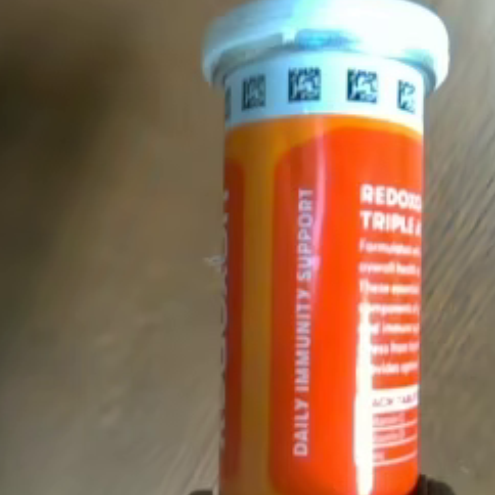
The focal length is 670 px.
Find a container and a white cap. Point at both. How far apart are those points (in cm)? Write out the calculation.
Container: at (324, 58), depth ≈ 7.8 cm
White cap: at (365, 21), depth ≈ 7.8 cm
Offset in the image plane ≈ 0.6 cm
Depth offset = 7.8 − 7.8 = 0.0 cm
Distance = √(offset in the image plane² + depth offset²) = √(0.6² + 0.0²) = 0.6 cm
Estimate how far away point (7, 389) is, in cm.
16.6
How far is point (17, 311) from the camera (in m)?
0.16
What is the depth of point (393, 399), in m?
0.08
